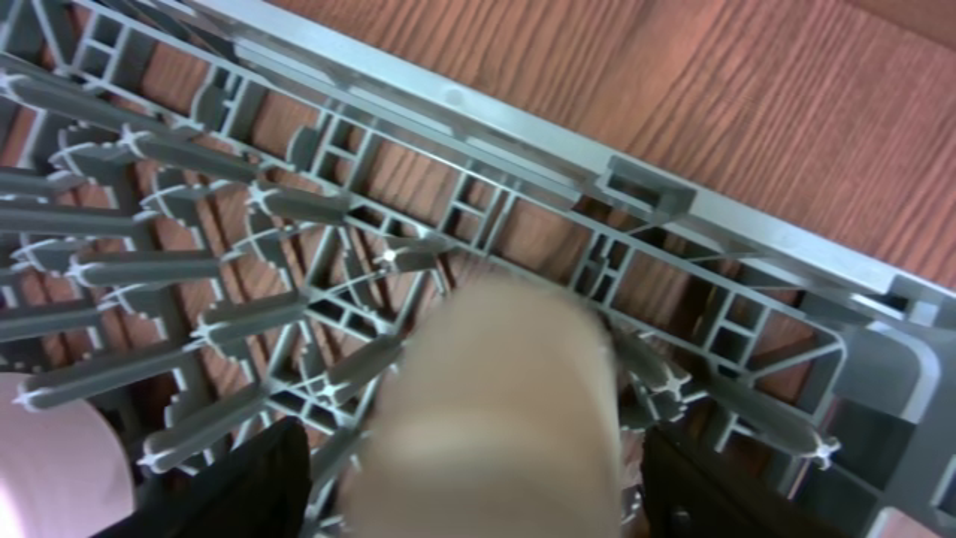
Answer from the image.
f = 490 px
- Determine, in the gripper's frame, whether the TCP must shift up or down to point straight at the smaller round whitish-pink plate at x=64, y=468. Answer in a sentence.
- To aim directly at the smaller round whitish-pink plate at x=64, y=468, the end effector must shift, in its own frame, down.
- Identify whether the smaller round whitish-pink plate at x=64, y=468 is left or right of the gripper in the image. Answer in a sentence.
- In the photo, the smaller round whitish-pink plate is found to the left of the gripper.
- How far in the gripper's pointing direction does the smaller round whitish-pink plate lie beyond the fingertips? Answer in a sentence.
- The forward distance from the fingertips along the gripper's axis to the smaller round whitish-pink plate is 78 millimeters.
